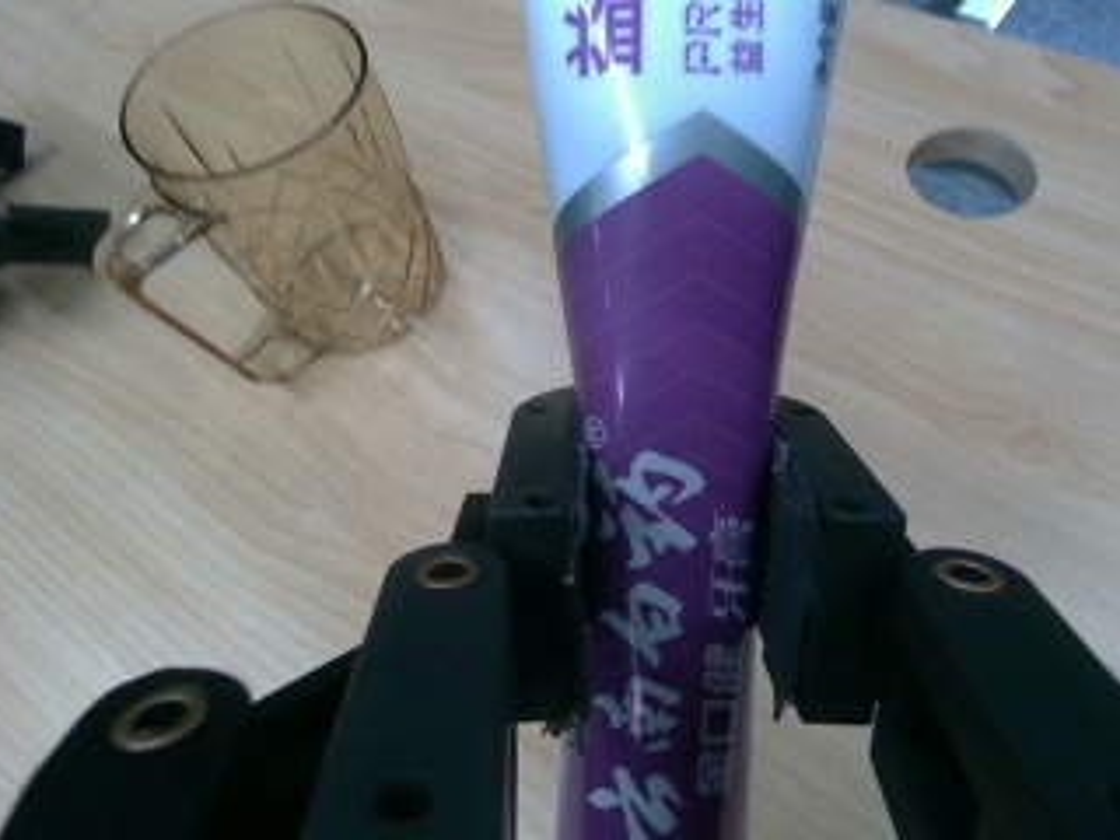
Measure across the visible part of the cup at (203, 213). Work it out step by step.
Actual size ≈ 9.5 cm
Endpoints: (98, 250), (399, 145)
Apparent size = √((399 − 98)² + (250 − 145)²) = 319 px
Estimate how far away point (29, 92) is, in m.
0.410
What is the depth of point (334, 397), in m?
0.292
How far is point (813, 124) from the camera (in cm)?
7.8
